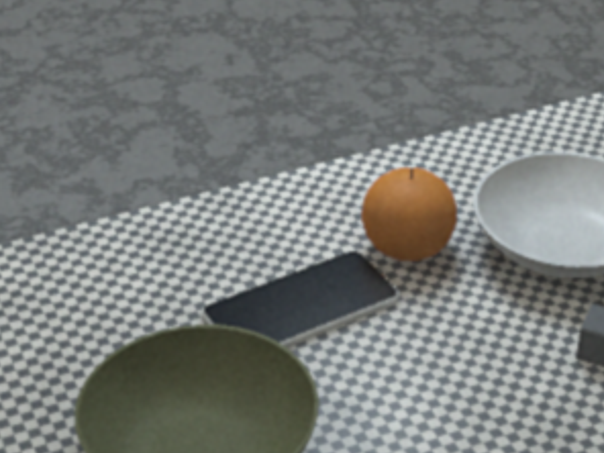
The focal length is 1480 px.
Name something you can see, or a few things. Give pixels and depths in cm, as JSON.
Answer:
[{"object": "bowl", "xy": [568, 213], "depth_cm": 127.3}]

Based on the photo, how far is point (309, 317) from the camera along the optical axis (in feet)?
3.818

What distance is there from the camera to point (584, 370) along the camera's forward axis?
3.688 ft

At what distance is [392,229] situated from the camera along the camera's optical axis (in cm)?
118.7

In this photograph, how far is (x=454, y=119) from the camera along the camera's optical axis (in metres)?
2.603

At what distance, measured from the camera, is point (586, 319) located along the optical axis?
1.121 meters

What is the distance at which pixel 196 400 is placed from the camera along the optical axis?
1097mm

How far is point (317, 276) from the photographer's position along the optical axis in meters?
1.203

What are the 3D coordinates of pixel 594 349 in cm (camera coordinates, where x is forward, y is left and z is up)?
(111.9, -22.3, -9.4)

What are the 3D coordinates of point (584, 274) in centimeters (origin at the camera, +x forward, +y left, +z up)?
(117.1, -22.5, -3.8)

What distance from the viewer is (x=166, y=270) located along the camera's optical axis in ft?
4.015
